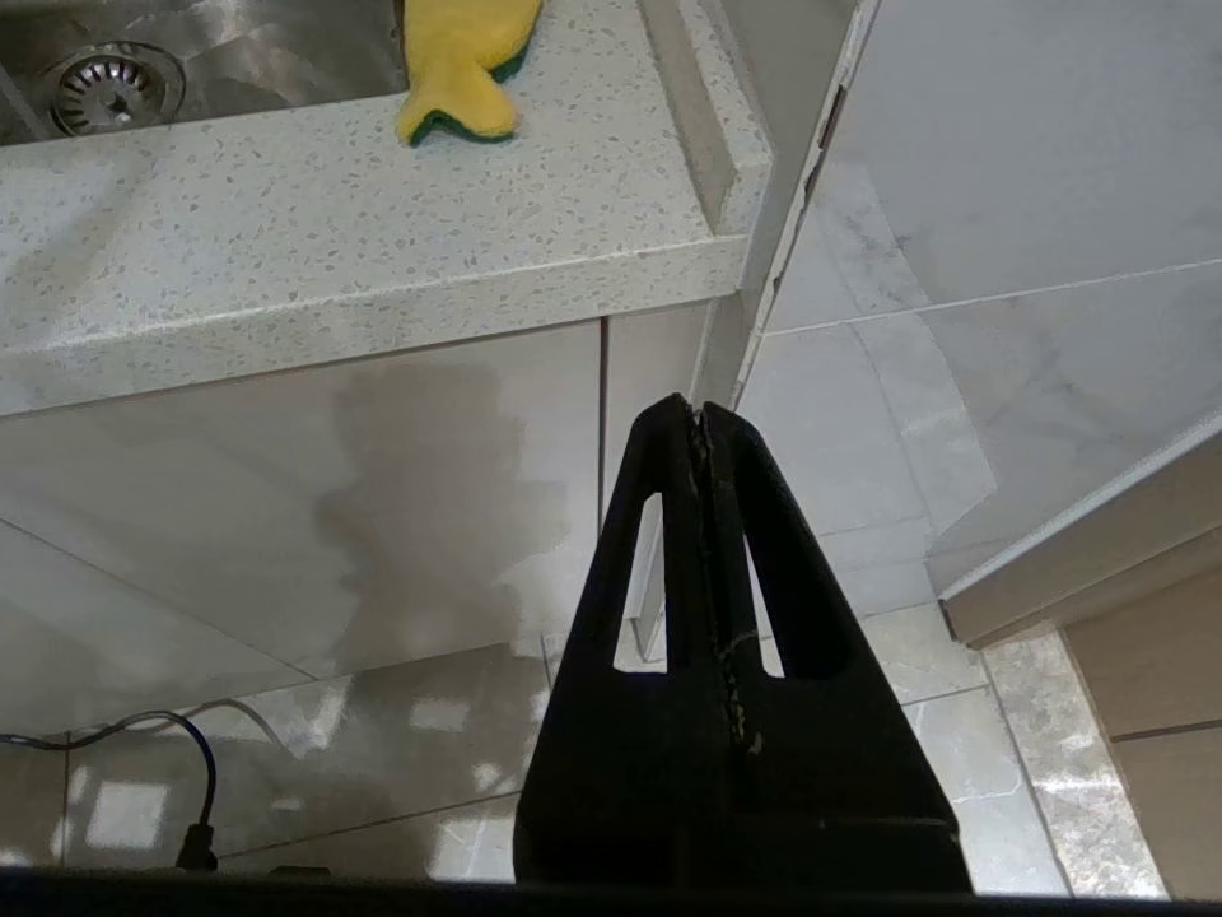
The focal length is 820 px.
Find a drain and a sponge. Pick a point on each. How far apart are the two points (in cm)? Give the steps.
Drain: pixel (119, 80), depth ≈ 60.7 cm
Sponge: pixel (469, 36), depth ≈ 32.1 cm
Gap in the image plane ≈ 33.5 cm
Depth gap = 60.7 − 32.1 = 28.6 cm
Total distance = √(gap in the image plane² + depth gap²) = √(33.5² + 28.6²) = 44.0 cm
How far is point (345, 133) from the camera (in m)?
0.33
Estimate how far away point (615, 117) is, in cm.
32.9
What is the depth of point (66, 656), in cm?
71.0
